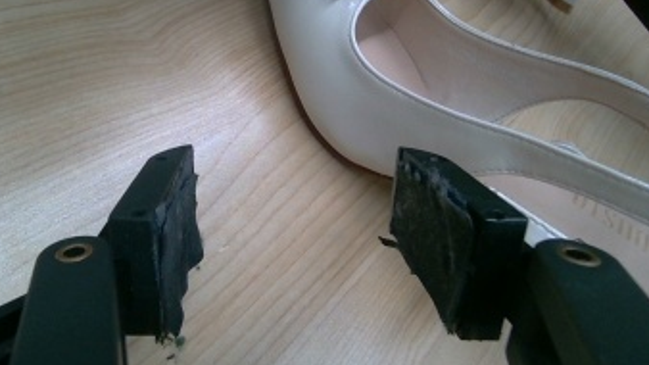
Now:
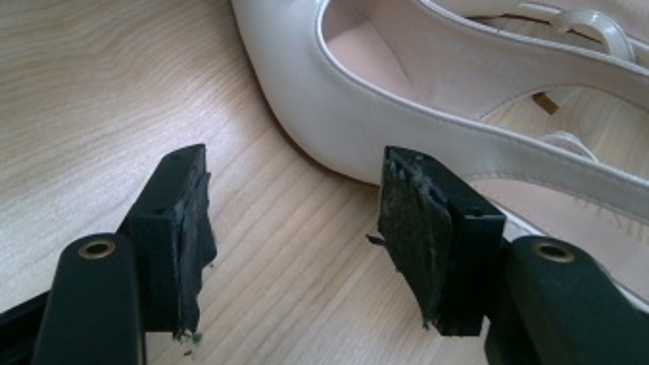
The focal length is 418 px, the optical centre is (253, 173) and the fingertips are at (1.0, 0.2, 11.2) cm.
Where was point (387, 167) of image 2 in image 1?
[400, 169]
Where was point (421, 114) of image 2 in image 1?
[443, 114]
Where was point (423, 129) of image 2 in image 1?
[443, 128]
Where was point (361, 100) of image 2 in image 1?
[388, 99]
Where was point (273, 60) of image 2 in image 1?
[307, 58]
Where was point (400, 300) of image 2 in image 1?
[405, 289]
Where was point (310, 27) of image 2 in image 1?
[344, 30]
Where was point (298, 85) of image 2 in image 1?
[330, 82]
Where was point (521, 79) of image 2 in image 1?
[530, 90]
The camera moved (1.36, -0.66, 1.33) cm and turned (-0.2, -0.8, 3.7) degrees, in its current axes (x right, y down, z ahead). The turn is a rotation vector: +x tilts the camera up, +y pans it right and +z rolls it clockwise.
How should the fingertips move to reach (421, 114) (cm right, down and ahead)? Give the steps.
Same point in image 1: (443, 114)
Lens distortion: small
Corrected for the turn = (443, 114) rotated by (0.2, 0.8, -3.7) degrees = (446, 100)
Shift in x = 446 - 421 = 25 px
Pixels from centre = 446 - 253 = 193 px
Depth = (focal length * move right - pixels from centre * move ahead) / shift = (418 * 1.36 - 193 * 1.33) / 25 = (568.48 - 256.69) / 25 = 311.79 / 25 = 12.5 cm
Right of the camera = (x - centre x) * depth / focal length = (421 - 253) * 12.5 / 418 = 5.0 cm
Down from the camera = (y - centre y) * depth / focal length = (114 - 173) * 12.5 / 418 = -1.8 cm
From the fingertips = (right, down, depth) - fingertips = (5.0, -1.8, 12.5) - (1.0, 0.2, 11.2) = (4.0, -2.0, 1.3) cm
Between the fingers? no
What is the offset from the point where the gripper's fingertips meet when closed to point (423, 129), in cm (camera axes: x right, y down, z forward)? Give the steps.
Same point in image 1: (443, 128)
Lens distortion: small
Corrected for the turn = (443, 128) rotated by (0.2, 0.8, -3.7) degrees = (447, 114)
Shift in x = 447 - 423 = 24 px
Pixels from centre = 447 - 253 = 194 px
Depth = (focal length * move right - pixels from centre * move ahead) / shift = (418 * 1.36 - 194 * 1.33) / 24 = (568.48 - 258.02) / 24 = 310.46 / 24 = 12.9 cm
Right of the camera = (x - centre x) * depth / focal length = (423 - 253) * 12.9 / 418 = 5.2 cm
Down from the camera = (y - centre y) * depth / focal length = (129 - 173) * 12.9 / 418 = -1.4 cm
From the fingertips = (right, down, depth) - fingertips = (5.2, -1.4, 12.9) - (1.0, 0.2, 11.2) = (4.2, -1.6, 1.7) cm
Between the fingers? no
